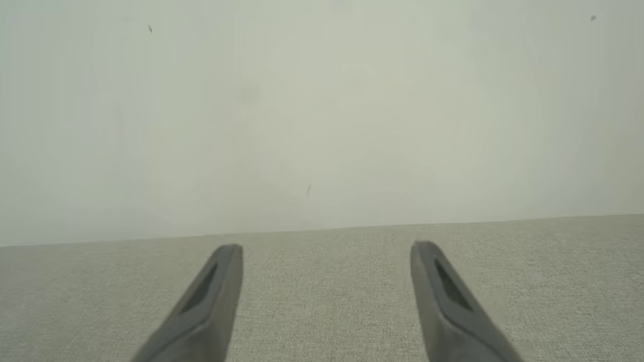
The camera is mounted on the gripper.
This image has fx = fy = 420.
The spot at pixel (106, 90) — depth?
64.4 cm.

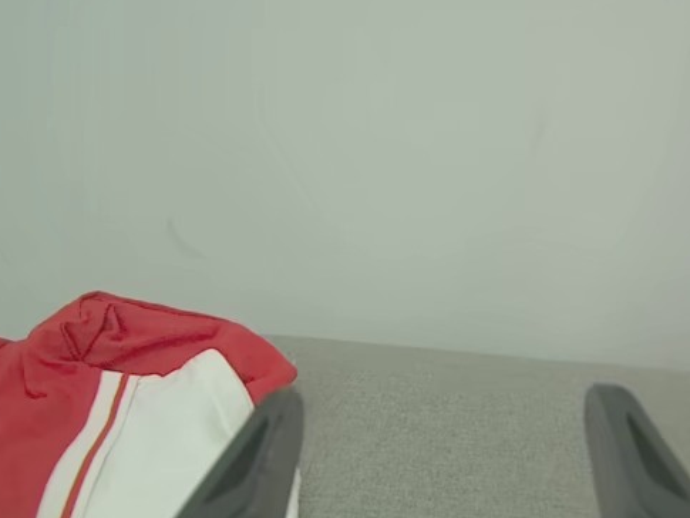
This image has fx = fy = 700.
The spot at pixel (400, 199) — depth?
60.2 cm.

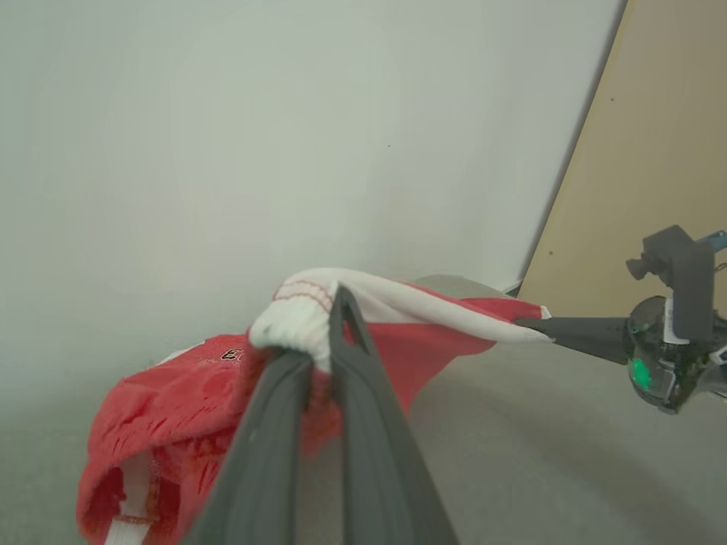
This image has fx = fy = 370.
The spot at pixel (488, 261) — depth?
106.5 cm.

